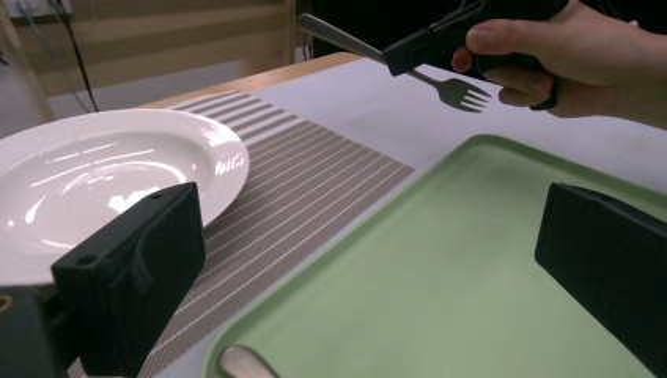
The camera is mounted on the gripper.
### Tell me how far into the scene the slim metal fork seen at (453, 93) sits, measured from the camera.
0.296 m from the camera.

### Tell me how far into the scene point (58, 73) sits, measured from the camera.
1.197 m from the camera.

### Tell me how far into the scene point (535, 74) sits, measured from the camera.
0.274 m from the camera.

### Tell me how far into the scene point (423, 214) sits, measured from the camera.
0.285 m from the camera.

